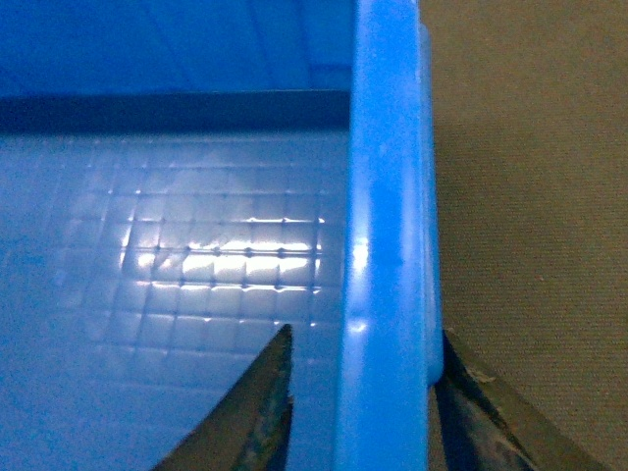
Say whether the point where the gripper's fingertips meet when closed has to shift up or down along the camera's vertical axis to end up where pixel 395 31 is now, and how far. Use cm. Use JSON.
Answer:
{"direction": "up", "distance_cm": 7.2}

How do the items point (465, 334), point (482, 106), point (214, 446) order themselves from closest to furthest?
1. point (214, 446)
2. point (465, 334)
3. point (482, 106)

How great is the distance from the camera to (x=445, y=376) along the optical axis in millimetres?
88

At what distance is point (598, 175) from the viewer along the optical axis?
257mm

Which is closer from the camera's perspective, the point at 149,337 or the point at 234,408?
the point at 234,408

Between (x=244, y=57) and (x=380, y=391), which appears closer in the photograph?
(x=380, y=391)

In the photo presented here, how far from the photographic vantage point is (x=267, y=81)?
0.876 feet

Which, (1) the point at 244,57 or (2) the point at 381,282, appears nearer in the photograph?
(2) the point at 381,282

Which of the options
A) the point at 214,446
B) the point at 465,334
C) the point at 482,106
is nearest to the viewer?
the point at 214,446

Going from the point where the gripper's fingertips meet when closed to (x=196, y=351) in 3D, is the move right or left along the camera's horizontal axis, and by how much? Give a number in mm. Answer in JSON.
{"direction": "left", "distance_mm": 82}

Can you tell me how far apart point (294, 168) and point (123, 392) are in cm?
17.3

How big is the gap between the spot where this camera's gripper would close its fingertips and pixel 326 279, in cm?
13.2

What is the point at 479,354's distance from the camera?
8.69 inches

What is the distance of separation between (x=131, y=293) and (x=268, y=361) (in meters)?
0.20

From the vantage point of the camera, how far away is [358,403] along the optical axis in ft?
0.23

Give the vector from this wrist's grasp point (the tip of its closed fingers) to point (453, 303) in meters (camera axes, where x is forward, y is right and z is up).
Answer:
(0.132, 0.070, -0.013)

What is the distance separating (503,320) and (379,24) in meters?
0.19

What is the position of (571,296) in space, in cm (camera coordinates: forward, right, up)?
(22.8, 14.6, -3.1)

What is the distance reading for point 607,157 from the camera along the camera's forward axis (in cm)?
26.1

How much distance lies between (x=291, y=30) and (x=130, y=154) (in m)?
0.15

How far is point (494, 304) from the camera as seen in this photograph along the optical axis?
23.0 cm

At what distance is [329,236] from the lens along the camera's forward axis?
0.798 feet

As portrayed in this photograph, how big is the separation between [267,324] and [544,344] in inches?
6.19

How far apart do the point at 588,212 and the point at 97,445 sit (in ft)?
1.06

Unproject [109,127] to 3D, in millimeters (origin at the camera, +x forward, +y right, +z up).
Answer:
(296, -160, 89)

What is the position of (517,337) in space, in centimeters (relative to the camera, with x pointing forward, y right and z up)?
(22.2, 11.1, -5.3)

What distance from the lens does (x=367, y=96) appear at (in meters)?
0.08
